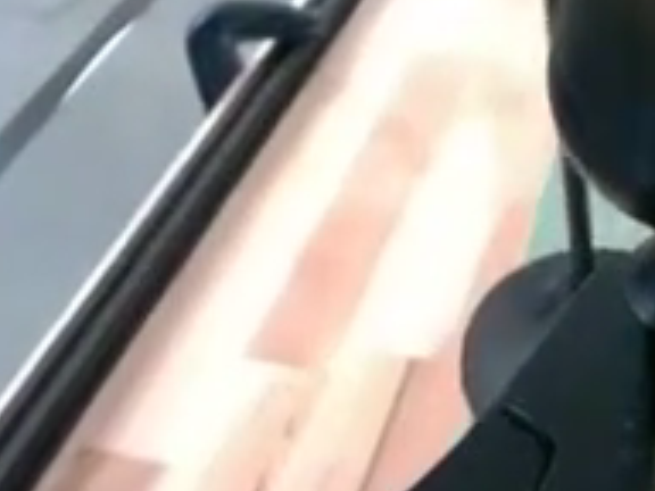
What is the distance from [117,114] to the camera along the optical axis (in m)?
2.132

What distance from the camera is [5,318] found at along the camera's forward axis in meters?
1.826

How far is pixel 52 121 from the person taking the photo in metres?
2.153

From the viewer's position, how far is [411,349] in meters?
0.484

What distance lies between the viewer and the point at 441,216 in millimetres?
534

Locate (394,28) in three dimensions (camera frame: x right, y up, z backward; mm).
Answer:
(40, 127, -649)

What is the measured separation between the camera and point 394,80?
61.5cm

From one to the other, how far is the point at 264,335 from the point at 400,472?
9.9cm

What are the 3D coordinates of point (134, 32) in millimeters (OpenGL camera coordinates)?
(-372, 430, -2304)

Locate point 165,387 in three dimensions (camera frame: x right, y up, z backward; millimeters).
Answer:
(-64, -58, -501)

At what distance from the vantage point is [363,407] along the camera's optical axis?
46.8cm

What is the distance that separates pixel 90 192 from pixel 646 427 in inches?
77.32

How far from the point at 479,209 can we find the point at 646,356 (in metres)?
0.451

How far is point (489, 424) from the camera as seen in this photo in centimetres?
7.5

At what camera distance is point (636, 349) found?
0.085 meters
